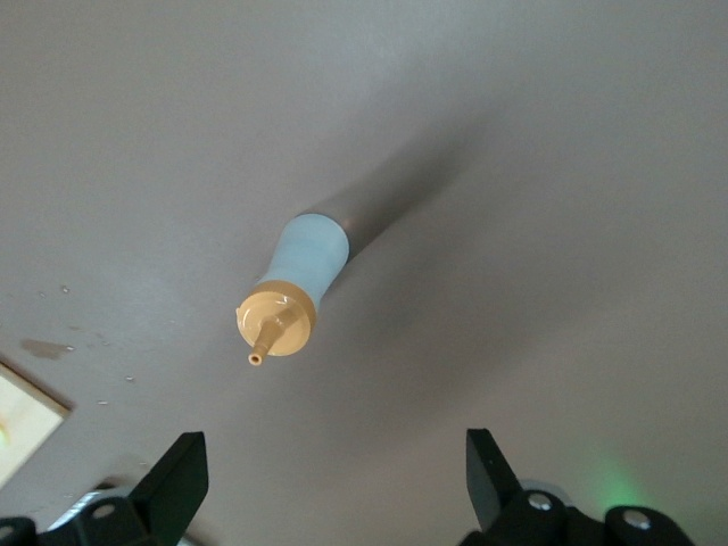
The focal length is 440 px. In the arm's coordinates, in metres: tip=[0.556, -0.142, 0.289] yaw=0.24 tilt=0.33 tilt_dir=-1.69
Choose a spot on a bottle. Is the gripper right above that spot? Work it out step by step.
Bottle: pixel (300, 274)
Going straight down, the gripper lands at: (387, 212)
Offset right in the picture ≈ -0.058 m
Offset up in the picture ≈ -0.016 m
Picture right, in the arm's axes = (cos(yaw), sin(yaw)) = (cos(0.24), sin(0.24)) = (0.971, 0.238)
Picture up, in the arm's axes = (-sin(yaw), cos(yaw)) = (-0.238, 0.971)
Move = offset right × picture right + offset up × picture up = -0.058 × (0.971, 0.238) + (-0.016) × (-0.238, 0.971) = (-0.053, -0.029) m
New position = tip + move = (0.556, -0.142) + (-0.053, -0.029) = (0.503, -0.171) m
Distance to move = √((-0.053)² + (-0.029)²) = 0.060 m
Lined up (within 0.02 m)? 0.060 ≥ 0.02, so no
